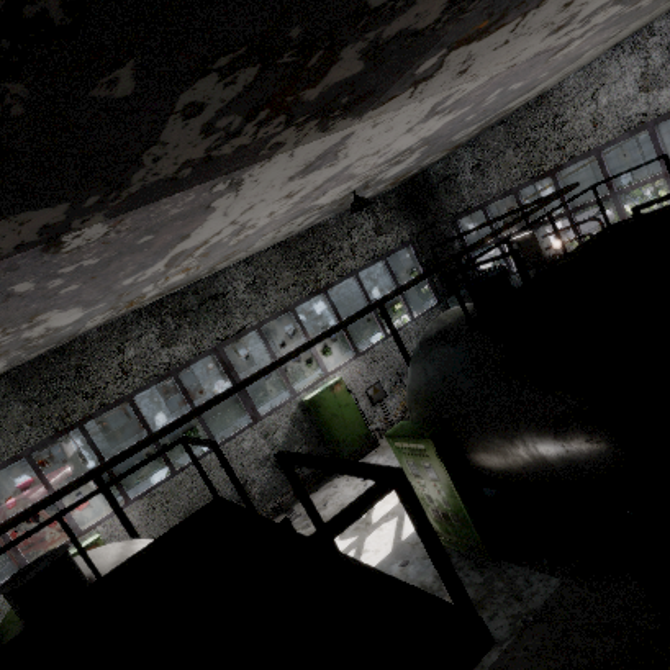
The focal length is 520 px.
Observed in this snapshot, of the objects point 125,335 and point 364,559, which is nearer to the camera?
point 364,559

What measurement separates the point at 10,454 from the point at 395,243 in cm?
1288

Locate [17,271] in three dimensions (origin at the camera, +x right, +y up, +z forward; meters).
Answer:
(-3.11, 0.61, 5.16)

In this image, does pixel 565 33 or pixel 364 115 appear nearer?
pixel 364 115

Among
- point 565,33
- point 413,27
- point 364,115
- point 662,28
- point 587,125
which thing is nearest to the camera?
point 413,27

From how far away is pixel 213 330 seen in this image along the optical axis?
14.7 meters

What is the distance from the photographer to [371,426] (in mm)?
16699

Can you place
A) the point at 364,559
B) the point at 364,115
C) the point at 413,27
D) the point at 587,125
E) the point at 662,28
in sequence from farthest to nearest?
the point at 587,125, the point at 662,28, the point at 364,559, the point at 364,115, the point at 413,27

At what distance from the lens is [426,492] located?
911 cm

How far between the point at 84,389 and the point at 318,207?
729 centimetres

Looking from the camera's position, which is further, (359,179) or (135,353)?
(135,353)

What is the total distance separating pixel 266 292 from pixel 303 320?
27.0 meters

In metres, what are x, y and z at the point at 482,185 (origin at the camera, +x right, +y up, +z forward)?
(4.53, 4.51, 16.60)

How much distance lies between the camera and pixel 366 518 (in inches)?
474

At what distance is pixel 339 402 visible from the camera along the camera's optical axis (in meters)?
15.8

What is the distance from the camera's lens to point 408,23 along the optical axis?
4.34 m

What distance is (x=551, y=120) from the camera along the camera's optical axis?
46.3ft

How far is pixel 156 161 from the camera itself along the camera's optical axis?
431 centimetres

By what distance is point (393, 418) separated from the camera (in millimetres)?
17165

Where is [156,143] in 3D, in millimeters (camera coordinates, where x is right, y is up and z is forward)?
(-1312, 1393, 3965)

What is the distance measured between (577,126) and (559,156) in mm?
845

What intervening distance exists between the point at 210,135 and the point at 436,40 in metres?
2.35

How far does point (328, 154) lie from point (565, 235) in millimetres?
34909
